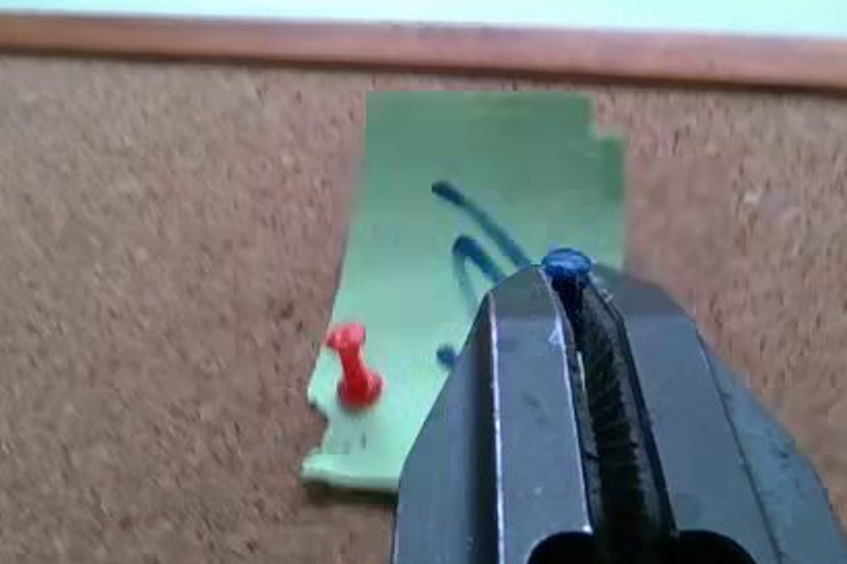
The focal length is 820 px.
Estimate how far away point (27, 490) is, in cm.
12.8
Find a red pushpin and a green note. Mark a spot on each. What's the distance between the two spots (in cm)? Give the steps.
Red pushpin: at (362, 385), depth ≈ 12.9 cm
Green note: at (457, 164), depth ≈ 16.5 cm
Difference across the image ≈ 4.2 cm
Depth difference = 16.5 − 12.9 = 3.6 cm
Total distance = √(difference across the image² + depth difference²) = √(4.2² + 3.6²) = 5.5 cm
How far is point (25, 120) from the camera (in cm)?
20.2
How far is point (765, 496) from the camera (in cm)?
6.1
